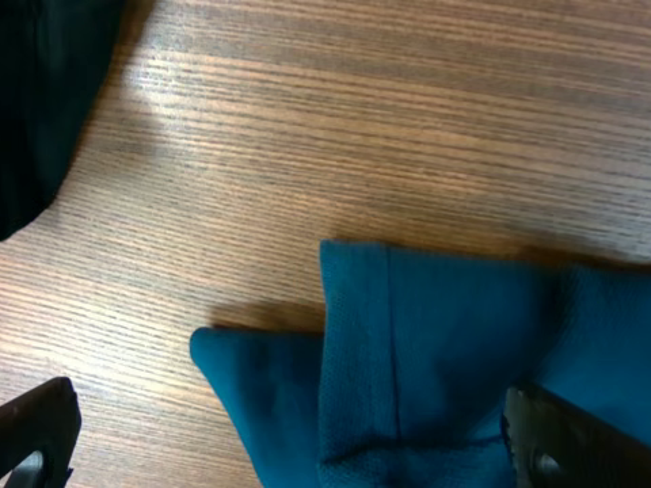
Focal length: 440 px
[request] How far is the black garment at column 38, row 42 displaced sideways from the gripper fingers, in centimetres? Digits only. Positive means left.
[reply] 7.1
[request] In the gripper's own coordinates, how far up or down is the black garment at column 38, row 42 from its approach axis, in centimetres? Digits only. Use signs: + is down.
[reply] -7.0
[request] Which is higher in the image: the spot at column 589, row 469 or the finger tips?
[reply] the finger tips
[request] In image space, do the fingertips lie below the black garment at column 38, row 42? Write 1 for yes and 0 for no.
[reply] 1
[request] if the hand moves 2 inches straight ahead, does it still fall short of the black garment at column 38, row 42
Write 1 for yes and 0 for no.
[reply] 1
